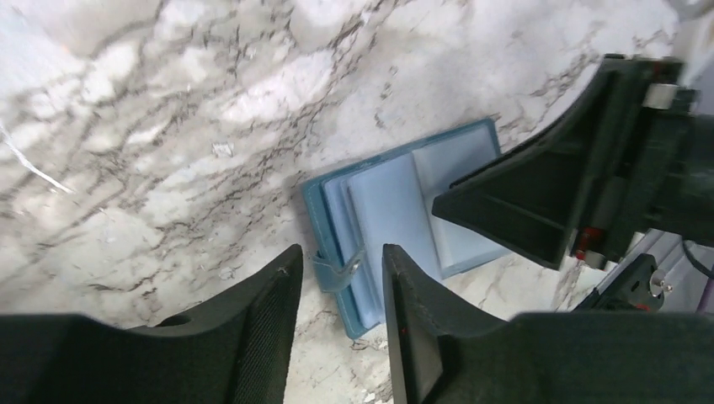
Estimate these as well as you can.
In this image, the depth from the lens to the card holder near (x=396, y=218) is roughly 0.232 m.
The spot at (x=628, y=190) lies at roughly 0.156 m from the camera.
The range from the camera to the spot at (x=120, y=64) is 0.174 m.
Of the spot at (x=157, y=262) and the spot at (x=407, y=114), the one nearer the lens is the spot at (x=157, y=262).
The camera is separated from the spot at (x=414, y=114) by 0.251 m.
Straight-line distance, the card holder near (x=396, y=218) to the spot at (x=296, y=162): 0.071 m.
